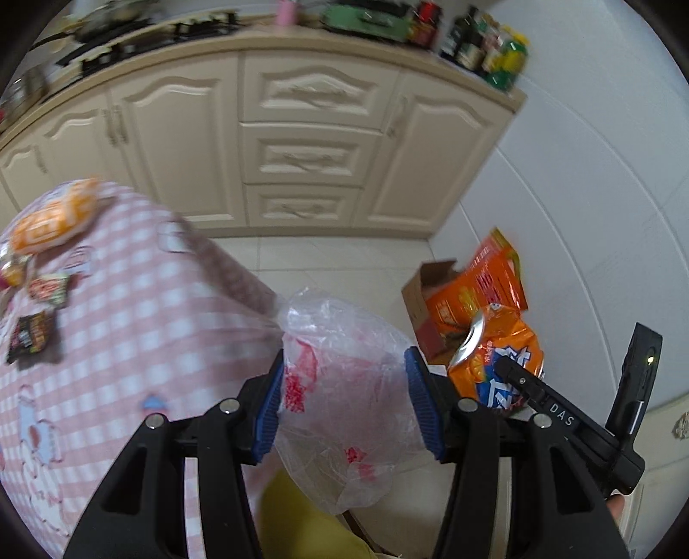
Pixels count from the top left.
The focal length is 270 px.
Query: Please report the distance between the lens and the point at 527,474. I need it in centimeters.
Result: 4.6 centimeters
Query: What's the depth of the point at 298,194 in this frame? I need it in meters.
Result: 0.858 meters
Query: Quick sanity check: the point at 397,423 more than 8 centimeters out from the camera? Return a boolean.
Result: True
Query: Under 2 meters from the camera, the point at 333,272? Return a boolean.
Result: True
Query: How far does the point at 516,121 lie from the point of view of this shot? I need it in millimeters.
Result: 596 millimeters
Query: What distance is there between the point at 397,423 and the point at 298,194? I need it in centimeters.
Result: 86.4 centimeters
